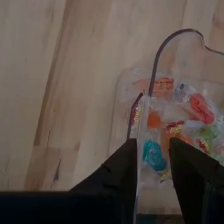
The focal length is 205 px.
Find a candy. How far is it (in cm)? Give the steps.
Location: (201, 109)
Endpoints: (192, 94), (210, 124)
Size in pixels = √((210 - 192)² + (124 - 94)²) = 35 px
Actual size ≈ 4.8 cm
Depth = focal length · actual size / size in pixels = 205 · 4.8 / 35 = 28.1 cm
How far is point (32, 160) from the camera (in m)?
0.205
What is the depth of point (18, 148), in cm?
19.9
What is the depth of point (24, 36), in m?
0.193
